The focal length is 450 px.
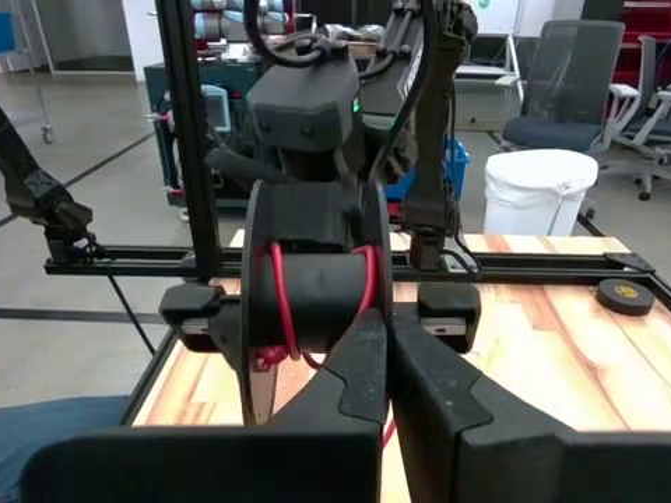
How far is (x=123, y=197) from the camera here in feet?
9.86

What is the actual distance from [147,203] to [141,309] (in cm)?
117.3

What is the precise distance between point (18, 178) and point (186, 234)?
6.268ft

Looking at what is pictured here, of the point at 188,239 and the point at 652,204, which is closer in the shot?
the point at 188,239

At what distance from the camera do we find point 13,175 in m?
0.65

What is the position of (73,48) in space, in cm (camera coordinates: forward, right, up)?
(560.9, -323.2, 250.7)

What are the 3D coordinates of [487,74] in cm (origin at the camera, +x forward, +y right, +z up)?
(450.1, 152.4, 177.4)

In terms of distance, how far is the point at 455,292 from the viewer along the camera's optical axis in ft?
0.80

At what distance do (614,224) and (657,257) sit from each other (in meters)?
0.42

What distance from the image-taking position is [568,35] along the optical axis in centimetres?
266.3

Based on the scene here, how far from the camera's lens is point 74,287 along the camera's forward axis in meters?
2.12

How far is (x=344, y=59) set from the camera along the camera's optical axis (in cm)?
27.4

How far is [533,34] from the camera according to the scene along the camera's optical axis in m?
4.31

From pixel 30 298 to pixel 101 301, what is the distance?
333 mm

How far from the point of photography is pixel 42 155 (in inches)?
146.71

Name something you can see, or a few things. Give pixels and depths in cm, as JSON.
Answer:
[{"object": "black reel", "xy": [301, 302], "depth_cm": 12.6}]

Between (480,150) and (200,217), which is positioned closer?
(200,217)

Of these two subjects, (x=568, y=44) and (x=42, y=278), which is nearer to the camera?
(x=42, y=278)
